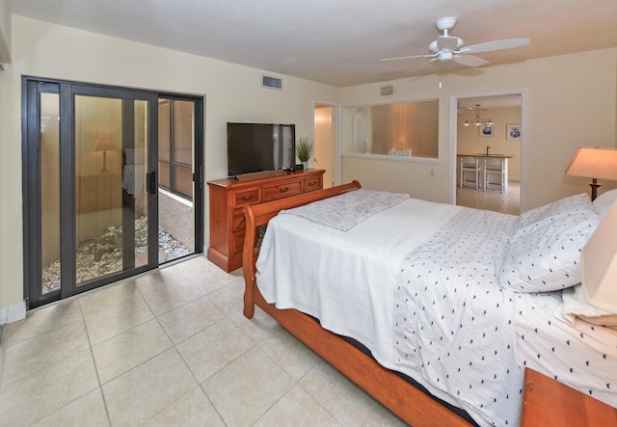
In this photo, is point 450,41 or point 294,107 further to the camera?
point 294,107

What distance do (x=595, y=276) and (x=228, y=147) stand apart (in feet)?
12.0

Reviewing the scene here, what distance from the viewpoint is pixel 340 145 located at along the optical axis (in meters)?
6.13

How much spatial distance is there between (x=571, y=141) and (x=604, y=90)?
61cm

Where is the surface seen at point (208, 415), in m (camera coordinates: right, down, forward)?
(-0.55, 1.11, 1.67)

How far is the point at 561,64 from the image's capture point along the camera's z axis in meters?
3.68

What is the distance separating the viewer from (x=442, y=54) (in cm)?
268

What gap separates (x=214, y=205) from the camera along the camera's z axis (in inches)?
146

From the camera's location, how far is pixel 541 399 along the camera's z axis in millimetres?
1010

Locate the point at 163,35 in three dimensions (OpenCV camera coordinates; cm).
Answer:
(-138, -170, 289)

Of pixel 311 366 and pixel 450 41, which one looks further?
pixel 450 41

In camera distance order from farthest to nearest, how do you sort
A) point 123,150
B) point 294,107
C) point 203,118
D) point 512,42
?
point 294,107 > point 203,118 > point 123,150 > point 512,42

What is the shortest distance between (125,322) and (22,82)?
213cm

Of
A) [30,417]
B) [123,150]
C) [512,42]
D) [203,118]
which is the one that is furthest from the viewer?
[203,118]

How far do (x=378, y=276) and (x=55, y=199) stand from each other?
2.93 m

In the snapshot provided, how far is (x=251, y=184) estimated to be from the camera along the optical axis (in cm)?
360

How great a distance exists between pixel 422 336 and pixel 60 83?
11.2 feet

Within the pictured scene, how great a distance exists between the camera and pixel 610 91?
3.44 m

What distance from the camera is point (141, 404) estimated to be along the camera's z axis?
1.73m

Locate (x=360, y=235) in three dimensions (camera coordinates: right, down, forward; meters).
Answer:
(0.34, 0.15, 2.00)

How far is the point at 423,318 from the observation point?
1437mm

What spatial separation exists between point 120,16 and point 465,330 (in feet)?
10.7
